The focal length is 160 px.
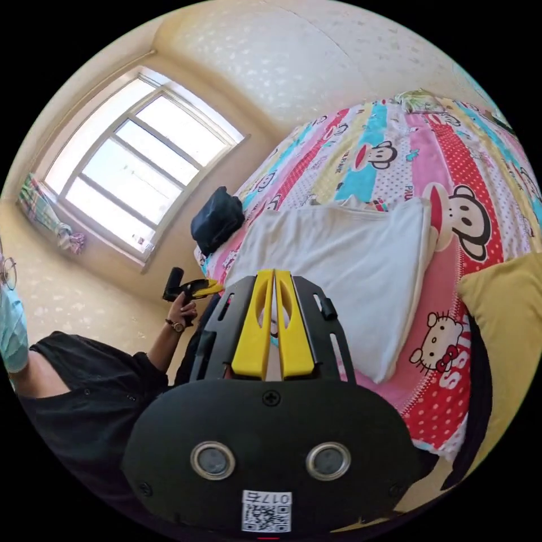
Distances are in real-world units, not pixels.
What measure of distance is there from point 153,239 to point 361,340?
66.22 inches

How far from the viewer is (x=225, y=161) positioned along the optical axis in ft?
4.23

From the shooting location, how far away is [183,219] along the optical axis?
1.28 meters

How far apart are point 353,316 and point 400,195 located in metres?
0.30

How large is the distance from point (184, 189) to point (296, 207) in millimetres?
1411

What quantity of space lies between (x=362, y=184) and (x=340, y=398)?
0.48 metres

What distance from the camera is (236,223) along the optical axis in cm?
69.1

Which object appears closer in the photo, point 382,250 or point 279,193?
point 382,250

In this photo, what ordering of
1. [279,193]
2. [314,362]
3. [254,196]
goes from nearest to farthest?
1. [314,362]
2. [279,193]
3. [254,196]

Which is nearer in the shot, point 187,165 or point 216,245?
point 216,245

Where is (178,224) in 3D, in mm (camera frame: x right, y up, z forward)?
(-840, 474, 1266)

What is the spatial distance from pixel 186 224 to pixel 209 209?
0.82 m

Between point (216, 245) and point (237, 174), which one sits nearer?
point (216, 245)

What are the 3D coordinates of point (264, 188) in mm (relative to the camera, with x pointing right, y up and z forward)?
(-29, 478, 786)

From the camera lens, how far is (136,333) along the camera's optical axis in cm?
80.6

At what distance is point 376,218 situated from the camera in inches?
10.05

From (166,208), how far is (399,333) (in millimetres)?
1815

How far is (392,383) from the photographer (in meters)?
0.14

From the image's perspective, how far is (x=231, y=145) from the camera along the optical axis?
4.527 ft

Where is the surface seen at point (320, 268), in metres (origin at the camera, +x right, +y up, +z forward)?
(0.097, 0.015, 0.294)

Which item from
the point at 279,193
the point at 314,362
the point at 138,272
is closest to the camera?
the point at 314,362

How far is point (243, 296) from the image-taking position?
0.309 ft

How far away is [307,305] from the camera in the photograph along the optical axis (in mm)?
86
